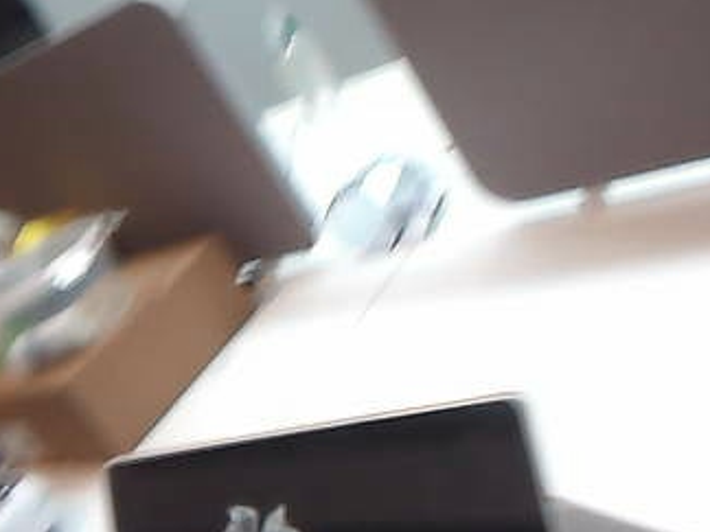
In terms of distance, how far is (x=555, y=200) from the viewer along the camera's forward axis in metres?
0.889

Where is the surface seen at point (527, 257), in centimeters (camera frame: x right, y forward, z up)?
(14.1, 82.1, 0.8)

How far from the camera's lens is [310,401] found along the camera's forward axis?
804 millimetres

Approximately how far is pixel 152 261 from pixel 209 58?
0.761ft

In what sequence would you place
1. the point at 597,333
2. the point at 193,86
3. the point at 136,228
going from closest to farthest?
1. the point at 597,333
2. the point at 193,86
3. the point at 136,228

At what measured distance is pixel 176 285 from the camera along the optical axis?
3.193 feet

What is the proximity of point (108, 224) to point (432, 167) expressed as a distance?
37.4 centimetres

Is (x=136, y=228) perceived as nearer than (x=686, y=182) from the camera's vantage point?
No

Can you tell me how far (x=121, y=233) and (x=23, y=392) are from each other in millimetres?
284

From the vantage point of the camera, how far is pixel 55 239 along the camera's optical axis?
985 millimetres

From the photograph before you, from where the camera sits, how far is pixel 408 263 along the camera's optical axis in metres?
0.934

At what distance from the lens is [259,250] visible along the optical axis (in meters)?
1.061

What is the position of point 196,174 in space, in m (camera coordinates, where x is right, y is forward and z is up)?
(-0.165, 1.030, 0.096)

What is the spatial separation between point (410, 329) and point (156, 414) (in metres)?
0.264

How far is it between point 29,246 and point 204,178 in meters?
0.187

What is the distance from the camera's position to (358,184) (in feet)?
3.316

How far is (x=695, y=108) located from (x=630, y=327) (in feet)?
0.628

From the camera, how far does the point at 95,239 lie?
37.13 inches

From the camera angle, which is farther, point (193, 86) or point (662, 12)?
point (193, 86)

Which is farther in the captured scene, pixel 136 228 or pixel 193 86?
pixel 136 228

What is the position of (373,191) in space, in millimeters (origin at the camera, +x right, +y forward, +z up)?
(19, 994, 75)

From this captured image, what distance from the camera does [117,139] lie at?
1050mm

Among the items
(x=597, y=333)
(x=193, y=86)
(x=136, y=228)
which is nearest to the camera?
(x=597, y=333)
